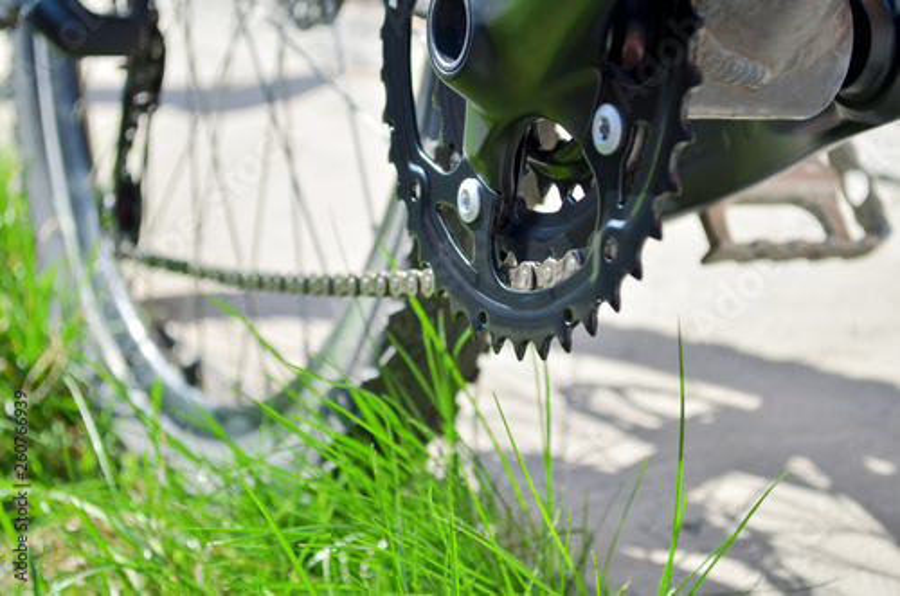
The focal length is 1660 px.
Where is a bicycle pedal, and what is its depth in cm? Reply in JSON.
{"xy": [812, 200], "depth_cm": 90.2}
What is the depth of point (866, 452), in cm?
90.6
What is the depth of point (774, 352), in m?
1.09
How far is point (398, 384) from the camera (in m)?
0.79
